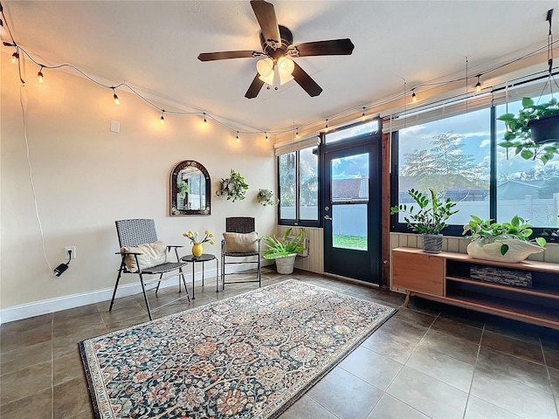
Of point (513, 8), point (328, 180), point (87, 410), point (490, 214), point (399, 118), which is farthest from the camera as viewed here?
point (328, 180)

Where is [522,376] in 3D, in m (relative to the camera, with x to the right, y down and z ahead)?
(1.58, 1.08, 1.51)

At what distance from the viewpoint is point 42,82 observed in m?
2.42

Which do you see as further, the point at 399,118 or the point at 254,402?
the point at 399,118

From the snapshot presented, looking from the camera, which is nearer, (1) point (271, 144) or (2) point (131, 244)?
(2) point (131, 244)

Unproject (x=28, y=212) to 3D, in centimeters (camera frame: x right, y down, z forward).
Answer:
(-256, 3, 237)

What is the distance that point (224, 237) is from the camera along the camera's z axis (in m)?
3.54

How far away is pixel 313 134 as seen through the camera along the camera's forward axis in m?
3.99

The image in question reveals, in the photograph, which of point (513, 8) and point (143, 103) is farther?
point (143, 103)

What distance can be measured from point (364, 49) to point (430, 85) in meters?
1.18

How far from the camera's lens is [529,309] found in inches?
79.5

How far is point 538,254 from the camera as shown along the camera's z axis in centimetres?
219

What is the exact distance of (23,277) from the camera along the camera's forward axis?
2350 mm

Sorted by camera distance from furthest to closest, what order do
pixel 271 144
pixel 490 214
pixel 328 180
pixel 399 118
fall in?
pixel 271 144
pixel 328 180
pixel 399 118
pixel 490 214

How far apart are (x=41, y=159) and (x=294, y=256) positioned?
344 centimetres

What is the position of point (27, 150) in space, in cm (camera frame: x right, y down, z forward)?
(-255, -60, 236)

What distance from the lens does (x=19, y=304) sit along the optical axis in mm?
2332

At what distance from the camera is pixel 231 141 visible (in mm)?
4047

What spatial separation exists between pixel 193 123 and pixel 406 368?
12.5 feet

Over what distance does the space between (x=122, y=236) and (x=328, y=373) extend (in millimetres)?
2501

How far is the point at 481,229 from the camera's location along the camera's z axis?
2.23 m

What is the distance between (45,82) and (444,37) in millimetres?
3930

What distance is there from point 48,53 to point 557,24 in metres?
4.59
